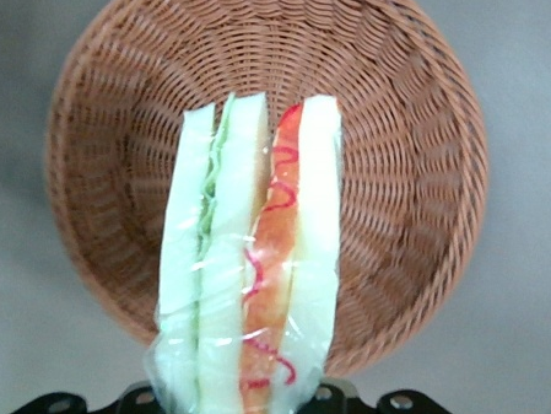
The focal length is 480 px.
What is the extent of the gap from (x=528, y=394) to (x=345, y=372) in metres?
0.167

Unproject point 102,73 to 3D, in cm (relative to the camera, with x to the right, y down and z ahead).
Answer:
(-11.6, -9.0, 32.6)

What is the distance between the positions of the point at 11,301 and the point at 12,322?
20mm

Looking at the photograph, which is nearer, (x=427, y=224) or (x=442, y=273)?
(x=442, y=273)

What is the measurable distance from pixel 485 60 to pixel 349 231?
15.6 centimetres

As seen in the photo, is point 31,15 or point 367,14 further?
point 31,15

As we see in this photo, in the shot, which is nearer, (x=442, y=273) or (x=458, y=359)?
(x=442, y=273)

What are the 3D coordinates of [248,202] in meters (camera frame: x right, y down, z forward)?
(-0.007, -0.001, 0.124)

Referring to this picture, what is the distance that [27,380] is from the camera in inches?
17.48

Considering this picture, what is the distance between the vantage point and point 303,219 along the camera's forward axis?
0.118 meters

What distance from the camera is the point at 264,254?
114 millimetres

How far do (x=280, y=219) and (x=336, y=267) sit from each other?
0.018 meters

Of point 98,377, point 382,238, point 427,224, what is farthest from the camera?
point 98,377

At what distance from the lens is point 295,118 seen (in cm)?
13.1

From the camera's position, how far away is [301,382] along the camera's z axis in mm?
107

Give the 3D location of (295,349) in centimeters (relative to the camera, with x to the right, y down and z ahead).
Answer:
(0.5, 3.2, 10.8)

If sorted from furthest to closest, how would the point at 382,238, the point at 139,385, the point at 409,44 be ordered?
the point at 382,238 > the point at 409,44 > the point at 139,385

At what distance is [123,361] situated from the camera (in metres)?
0.425

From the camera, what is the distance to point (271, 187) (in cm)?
12.4

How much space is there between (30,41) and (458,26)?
32.0cm

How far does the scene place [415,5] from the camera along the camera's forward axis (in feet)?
0.899

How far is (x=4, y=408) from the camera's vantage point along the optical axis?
454 mm

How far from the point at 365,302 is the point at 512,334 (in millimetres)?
126
